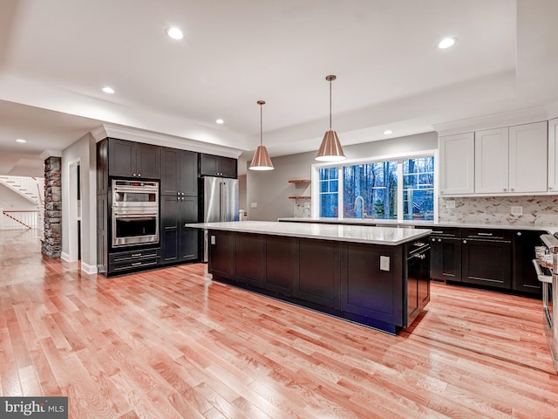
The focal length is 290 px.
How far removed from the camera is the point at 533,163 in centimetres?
362

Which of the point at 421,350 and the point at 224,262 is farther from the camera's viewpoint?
the point at 224,262

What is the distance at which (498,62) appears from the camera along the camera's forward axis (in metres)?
2.94

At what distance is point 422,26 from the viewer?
2381 millimetres

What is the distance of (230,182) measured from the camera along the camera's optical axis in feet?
20.0

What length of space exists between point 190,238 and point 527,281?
203 inches

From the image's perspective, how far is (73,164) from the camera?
5.75 m

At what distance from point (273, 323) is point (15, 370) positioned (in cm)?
193

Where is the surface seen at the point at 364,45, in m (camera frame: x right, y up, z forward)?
(0.81, 1.53, 2.68)

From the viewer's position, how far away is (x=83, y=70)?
314cm

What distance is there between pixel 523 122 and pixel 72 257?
25.7ft

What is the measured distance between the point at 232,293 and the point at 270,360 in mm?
1662

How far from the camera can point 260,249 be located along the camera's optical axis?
3543 mm

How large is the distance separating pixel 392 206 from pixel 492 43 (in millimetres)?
3075

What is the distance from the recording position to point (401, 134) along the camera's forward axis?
4.86m

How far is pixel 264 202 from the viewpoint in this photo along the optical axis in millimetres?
7125

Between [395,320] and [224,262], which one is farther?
[224,262]

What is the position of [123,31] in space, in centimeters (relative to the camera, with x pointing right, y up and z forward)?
(-135, 154, 247)

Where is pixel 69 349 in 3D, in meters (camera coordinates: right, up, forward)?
(-1.66, -1.11, 2.25)

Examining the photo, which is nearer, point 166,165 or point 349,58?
point 349,58

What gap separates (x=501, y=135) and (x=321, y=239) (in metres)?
2.99

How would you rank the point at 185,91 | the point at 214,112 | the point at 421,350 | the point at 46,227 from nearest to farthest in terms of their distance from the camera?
the point at 421,350
the point at 185,91
the point at 214,112
the point at 46,227

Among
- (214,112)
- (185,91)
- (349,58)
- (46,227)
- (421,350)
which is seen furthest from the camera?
(46,227)
